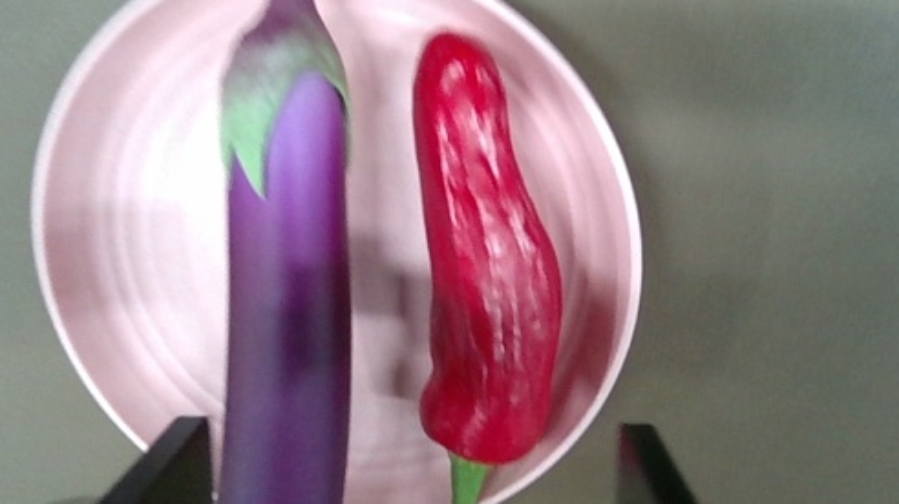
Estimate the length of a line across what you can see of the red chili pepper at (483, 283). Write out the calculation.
Physical size ≈ 14.1 cm
Edges: (475, 498), (493, 62)
Apparent size = √((493 - 475)² + (498 - 62)²) = 436 px
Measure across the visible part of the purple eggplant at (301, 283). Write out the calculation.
Physical size ≈ 3.3 cm
Edges: (230, 279), (347, 286)
Apparent size = √((347 - 230)² + (286 - 279)²) = 117 px
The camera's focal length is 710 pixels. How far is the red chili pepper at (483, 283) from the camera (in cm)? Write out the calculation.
Depth = focal length · physical size / apparent size = 710 · 14.1 / 436 = 23.0 cm
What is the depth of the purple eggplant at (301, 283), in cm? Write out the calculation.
Depth = focal length · physical size / apparent size = 710 · 3.3 / 117 = 20.0 cm
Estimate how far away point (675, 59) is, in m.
0.223
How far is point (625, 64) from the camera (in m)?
0.225
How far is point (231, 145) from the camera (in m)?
0.195
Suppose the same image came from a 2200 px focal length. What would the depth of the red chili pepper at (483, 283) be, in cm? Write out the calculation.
Depth = focal length · physical size / apparent size = 2200 · 14.1 / 436 = 71.1 cm
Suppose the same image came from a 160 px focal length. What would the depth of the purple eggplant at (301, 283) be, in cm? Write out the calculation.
Depth = focal length · physical size / apparent size = 160 · 3.3 / 117 = 4.5 cm
